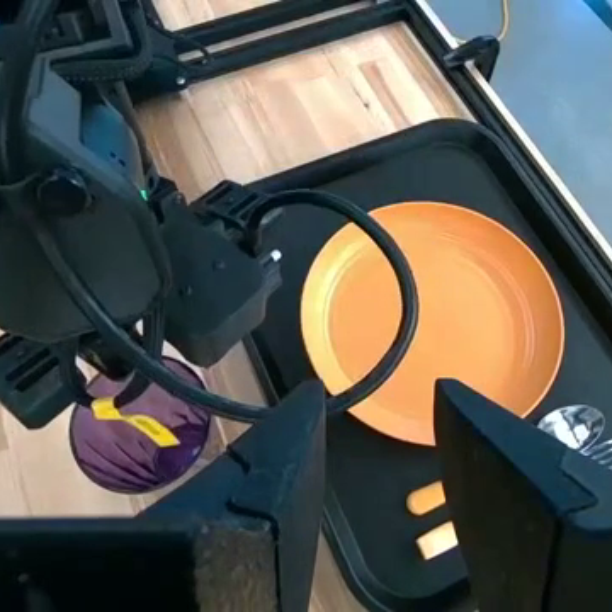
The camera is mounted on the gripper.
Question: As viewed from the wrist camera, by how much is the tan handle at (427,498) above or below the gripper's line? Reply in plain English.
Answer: To bring the jaws onto the tan handle at (427,498) vertically in the wrist view, the gripper should travel 26.9 centimetres down.

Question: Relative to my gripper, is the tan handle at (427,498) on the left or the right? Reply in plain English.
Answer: The tan handle at (427,498) lies to the gripper's right.

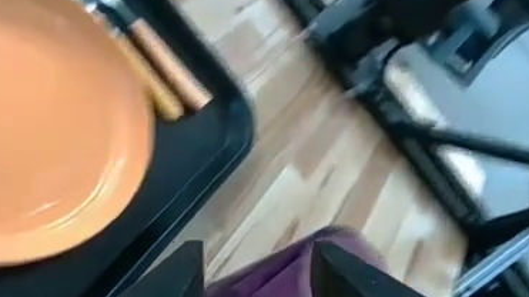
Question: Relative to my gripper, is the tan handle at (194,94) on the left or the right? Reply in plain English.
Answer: The tan handle at (194,94) lies to the gripper's left.

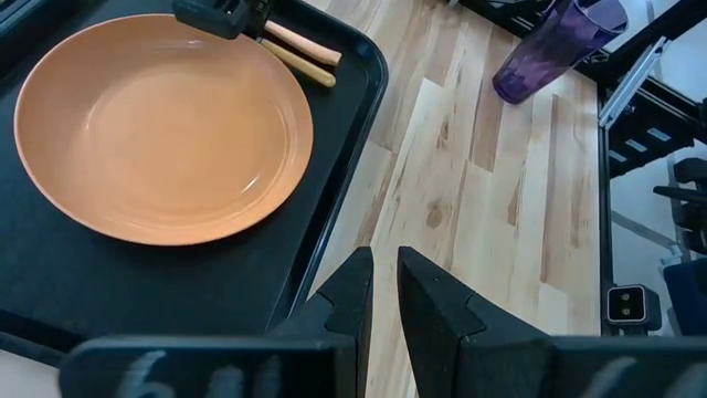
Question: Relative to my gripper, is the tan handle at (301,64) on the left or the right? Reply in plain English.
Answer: The tan handle at (301,64) lies to the gripper's left.

